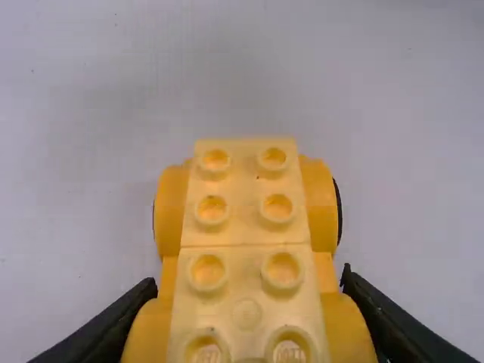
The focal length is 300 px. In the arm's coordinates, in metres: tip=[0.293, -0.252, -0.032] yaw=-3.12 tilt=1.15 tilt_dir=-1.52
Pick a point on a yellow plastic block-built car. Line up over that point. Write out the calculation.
Yellow plastic block-built car: at (246, 276)
Where the gripper would land: (250, 291)
Error right in the picture ≈ 0.002 m
Error up in the picture ≈ -0.008 m (as if seen from straight overhead; perspective puts the point's pixel above the landing spot)
Picture right, in the arm's axes = (cos(yaw), sin(yaw)) = (cos(-3.12), sin(-3.12)) = (-1.000, -0.022)
Picture up, in the arm's axes = (-sin(yaw), cos(yaw)) = (0.022, -1.000)
Move = error right × picture right + error up × picture up = 0.002 × (-1.000, -0.022) + (-0.008) × (0.022, -1.000) = (-0.002, 0.008) m
New position = tip + move = (0.293, -0.252) + (-0.002, 0.008) = (0.291, -0.244) m
Length of the move = √((-0.002)² + 0.008²) = 0.008 m
Already lined up (within 0.02 m)? 0.008 < 0.02, so yes
